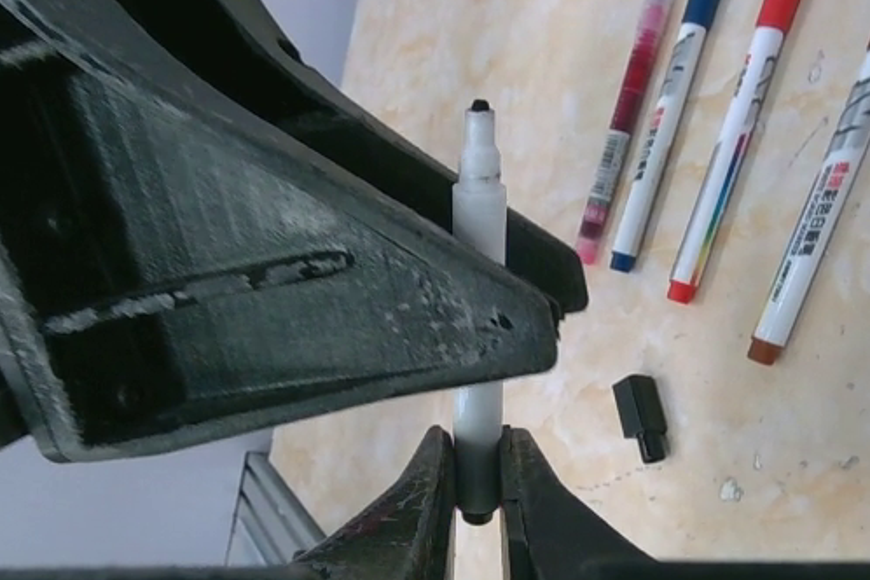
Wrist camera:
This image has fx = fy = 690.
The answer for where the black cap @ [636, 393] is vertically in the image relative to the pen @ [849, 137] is down.
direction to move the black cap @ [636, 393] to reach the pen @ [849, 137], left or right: right
